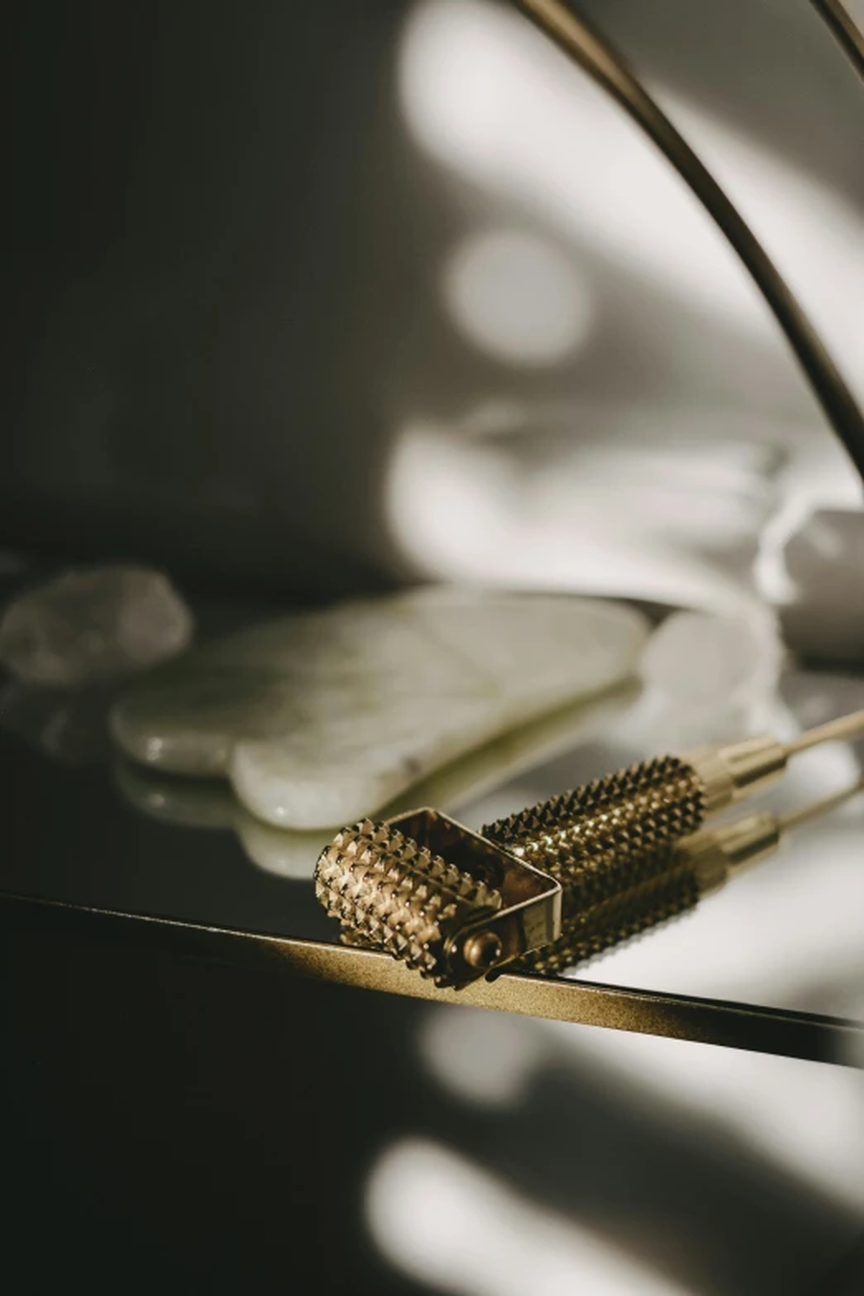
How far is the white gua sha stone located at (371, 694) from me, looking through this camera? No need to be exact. 305 millimetres.
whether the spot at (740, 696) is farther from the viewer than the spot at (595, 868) Yes.
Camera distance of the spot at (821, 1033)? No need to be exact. 242 millimetres.
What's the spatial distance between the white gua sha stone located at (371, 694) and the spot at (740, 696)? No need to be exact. 55 millimetres.
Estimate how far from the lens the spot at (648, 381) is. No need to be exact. 335 millimetres.
